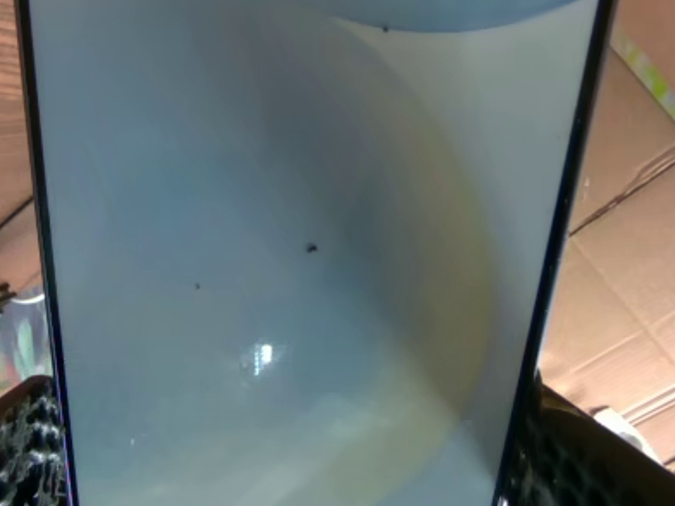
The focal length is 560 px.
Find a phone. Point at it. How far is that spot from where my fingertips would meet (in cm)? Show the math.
Where the fingertips would meet: pixel (290, 405), depth: about 9.5 cm
Phone: pixel (312, 59), depth: about 7.2 cm
Forward = object depth - fingertip depth = 7.2 - 9.5 = -2.3 cm
Right of the fingertips: about 0.3 cm
Down from the fingertips: about -5.3 cm
Total distance = sqrt(forward^2 + right^2 + down^2) = sqrt((-2.3)^2 + 0.3^2 + (-5.3)^2) = 5.8 cm
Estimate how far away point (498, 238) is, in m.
0.08
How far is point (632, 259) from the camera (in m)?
0.87
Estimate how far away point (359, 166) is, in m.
0.08
